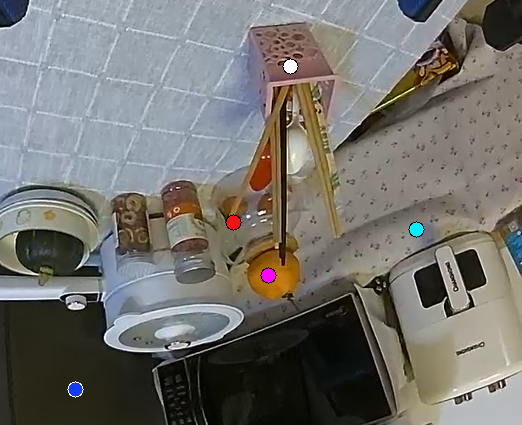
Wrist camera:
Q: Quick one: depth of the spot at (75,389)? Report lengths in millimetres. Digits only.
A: 895
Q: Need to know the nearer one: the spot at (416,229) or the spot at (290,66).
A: spot at (290,66)
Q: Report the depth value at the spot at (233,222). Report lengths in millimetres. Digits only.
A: 734
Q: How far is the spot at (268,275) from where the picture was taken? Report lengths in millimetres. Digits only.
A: 655
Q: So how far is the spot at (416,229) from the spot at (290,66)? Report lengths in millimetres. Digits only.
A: 499
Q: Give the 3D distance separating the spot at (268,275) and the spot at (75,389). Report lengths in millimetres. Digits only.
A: 562
